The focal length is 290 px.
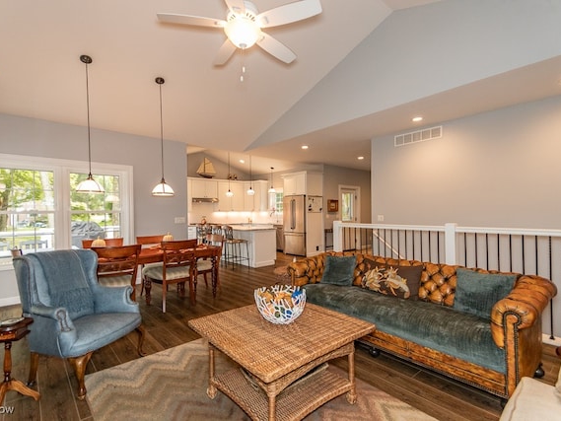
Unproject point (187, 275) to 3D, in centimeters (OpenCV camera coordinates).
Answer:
(-131, 92, 403)

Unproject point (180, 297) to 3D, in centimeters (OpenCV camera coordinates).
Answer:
(-156, 136, 448)

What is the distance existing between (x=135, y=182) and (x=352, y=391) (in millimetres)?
5016

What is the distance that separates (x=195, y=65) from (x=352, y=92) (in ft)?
7.32

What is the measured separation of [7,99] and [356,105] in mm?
4830

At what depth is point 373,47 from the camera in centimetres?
390

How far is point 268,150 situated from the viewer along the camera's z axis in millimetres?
6406

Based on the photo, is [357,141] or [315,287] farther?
[357,141]

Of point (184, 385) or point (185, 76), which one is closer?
point (184, 385)

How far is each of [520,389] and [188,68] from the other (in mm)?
4485

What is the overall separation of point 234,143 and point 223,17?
312 cm

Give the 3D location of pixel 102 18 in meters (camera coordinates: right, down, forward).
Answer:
(-1.91, -2.06, 3.05)

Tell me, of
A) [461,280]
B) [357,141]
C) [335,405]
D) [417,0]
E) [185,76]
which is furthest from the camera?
[357,141]

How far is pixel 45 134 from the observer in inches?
178

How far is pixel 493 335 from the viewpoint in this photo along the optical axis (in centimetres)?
200

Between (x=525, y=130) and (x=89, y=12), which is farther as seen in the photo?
(x=525, y=130)

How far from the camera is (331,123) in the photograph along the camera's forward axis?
449 centimetres

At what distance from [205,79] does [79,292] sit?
3221 mm

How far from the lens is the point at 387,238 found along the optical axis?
205 inches

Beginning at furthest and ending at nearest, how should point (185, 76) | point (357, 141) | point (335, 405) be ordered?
point (357, 141)
point (185, 76)
point (335, 405)

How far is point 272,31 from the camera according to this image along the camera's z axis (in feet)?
11.6

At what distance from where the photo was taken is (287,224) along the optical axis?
28.3ft

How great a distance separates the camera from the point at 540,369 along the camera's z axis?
237 cm
